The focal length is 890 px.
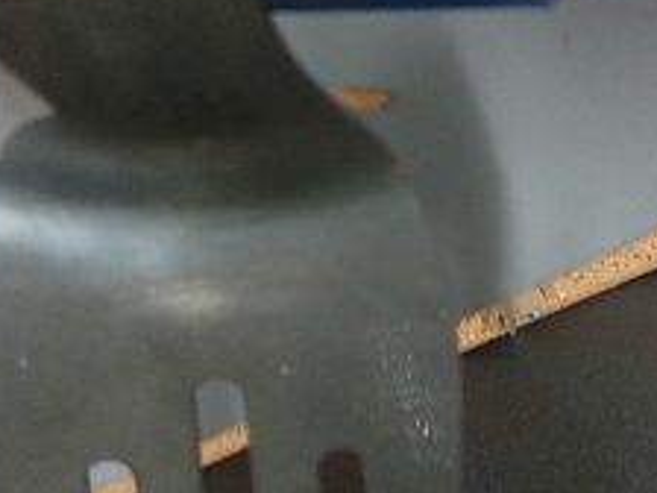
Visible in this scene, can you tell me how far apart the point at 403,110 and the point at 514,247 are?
0.024 metres

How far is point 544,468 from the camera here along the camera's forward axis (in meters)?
0.304

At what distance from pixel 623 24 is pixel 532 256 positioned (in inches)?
1.24

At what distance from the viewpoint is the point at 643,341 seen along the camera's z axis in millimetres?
334

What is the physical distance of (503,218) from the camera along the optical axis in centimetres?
11.6

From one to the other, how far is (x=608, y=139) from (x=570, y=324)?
0.253m

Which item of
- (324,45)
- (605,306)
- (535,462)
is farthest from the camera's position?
(605,306)

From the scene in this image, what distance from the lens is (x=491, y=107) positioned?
111 millimetres

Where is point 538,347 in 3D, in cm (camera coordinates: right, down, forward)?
(8.2, 3.9, 35.0)

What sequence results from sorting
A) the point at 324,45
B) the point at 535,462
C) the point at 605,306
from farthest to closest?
the point at 605,306 > the point at 535,462 > the point at 324,45

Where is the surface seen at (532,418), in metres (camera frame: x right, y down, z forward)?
(0.073, 0.061, 0.323)

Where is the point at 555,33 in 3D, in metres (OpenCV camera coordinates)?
(0.028, -0.026, 0.108)

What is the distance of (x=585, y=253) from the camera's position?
119 mm

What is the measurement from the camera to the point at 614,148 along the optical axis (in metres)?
0.114

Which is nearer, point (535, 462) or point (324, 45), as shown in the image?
point (324, 45)

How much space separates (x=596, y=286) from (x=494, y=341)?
0.048 meters

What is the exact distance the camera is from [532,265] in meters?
0.119

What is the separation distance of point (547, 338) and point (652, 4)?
25.7 centimetres

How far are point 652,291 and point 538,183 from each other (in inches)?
10.30

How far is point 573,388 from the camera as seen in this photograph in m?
0.327

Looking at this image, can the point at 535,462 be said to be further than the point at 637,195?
Yes

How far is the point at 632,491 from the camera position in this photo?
28.5cm
